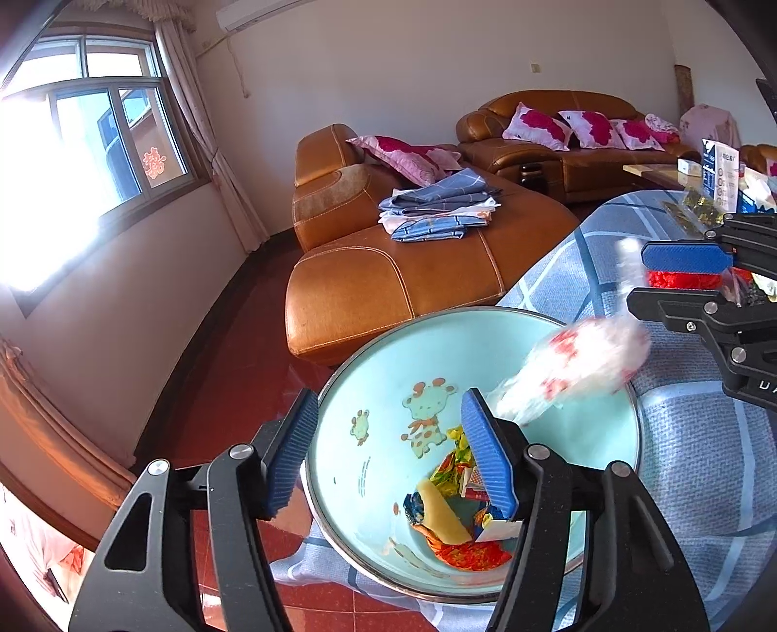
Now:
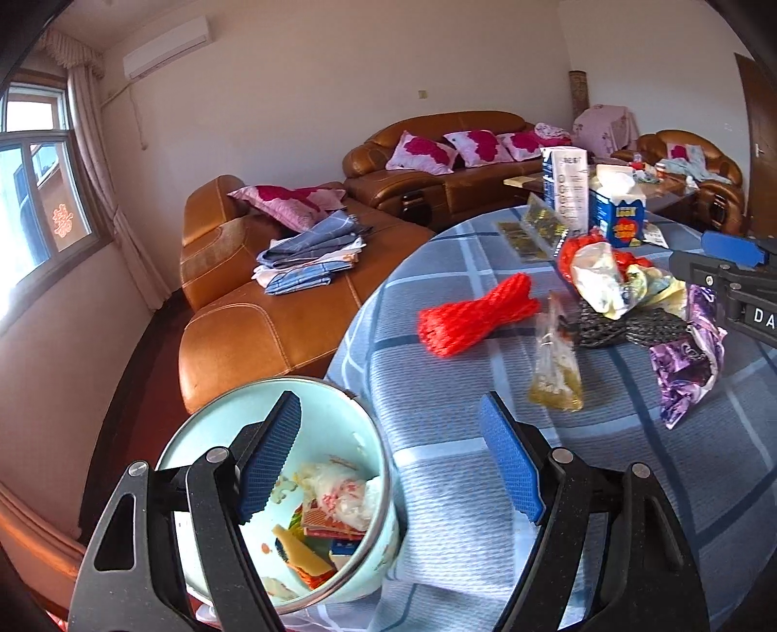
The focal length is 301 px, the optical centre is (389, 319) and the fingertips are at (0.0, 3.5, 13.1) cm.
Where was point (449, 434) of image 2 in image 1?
[693, 375]
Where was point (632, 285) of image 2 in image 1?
out of view
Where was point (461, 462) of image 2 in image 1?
[707, 400]
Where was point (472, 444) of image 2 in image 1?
[712, 385]
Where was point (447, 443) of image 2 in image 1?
[694, 382]
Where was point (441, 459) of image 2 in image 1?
[692, 397]
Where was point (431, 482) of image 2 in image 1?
[688, 418]
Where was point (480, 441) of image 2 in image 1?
[717, 383]
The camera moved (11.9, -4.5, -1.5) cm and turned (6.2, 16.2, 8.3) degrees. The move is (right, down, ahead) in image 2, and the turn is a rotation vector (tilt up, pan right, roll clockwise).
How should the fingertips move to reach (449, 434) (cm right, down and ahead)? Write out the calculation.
Match in image 1: (693, 375)
Lens distortion: too large to triangulate
Estimated depth: about 17.1 cm
Right of the camera: about 3.7 cm
Down from the camera: about 7.0 cm
From the fingertips = (right, down, depth) - fingertips = (3.7, 7.0, 17.1) - (0.0, 3.5, 13.1) = (3.7, 3.5, 4.0) cm
Would closing now pinch that exact spot? no
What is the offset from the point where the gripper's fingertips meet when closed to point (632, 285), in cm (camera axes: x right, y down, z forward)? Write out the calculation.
Match in image 1: out of view, so can't triangulate
Estimated depth: about 18.7 cm
Right of the camera: about 20.1 cm
Down from the camera: about -2.8 cm
From the fingertips = (right, down, depth) - fingertips = (20.1, -2.8, 18.7) - (0.0, 3.5, 13.1) = (20.1, -6.3, 5.6) cm
Would closing now pinch that exact spot? no
